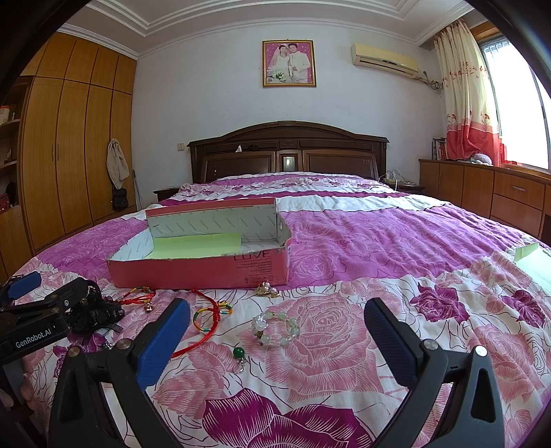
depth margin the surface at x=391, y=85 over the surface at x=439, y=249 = 1.28m.
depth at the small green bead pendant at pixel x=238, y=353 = 0.16m.
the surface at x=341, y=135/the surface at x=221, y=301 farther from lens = The surface at x=341, y=135.
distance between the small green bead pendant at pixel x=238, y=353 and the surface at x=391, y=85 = 2.64m.
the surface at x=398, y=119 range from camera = 1.74m.
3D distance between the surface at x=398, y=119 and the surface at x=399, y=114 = 0.06m.
